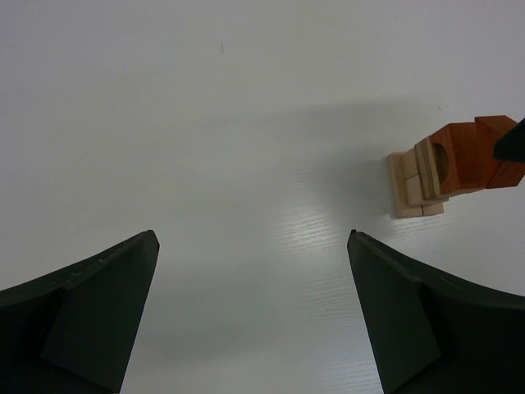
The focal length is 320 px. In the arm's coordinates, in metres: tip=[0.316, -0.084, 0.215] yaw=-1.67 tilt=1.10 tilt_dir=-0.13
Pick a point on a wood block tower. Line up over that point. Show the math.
Wood block tower: pixel (453, 163)
Going straight down, the gripper lands at: (250, 258)
Error right in the picture ≈ 0.177 m
Error up in the picture ≈ 0.075 m
Picture right, in the arm's axes = (cos(yaw), sin(yaw)) = (cos(-1.67), sin(-1.67)) = (-0.099, -0.995)
Picture up, in the arm's axes = (-sin(yaw), cos(yaw)) = (0.995, -0.099)
Move = error right × picture right + error up × picture up = 0.177 × (-0.099, -0.995) + 0.075 × (0.995, -0.099) = (0.057, -0.184) m
Target = tip + move = (0.316, -0.084) + (0.057, -0.184) = (0.373, -0.268) m
Distance to move = √(0.057² + (-0.184)²) = 0.193 m
Lined up before the move (within 0.02 m)? 0.193 ≥ 0.02, so no
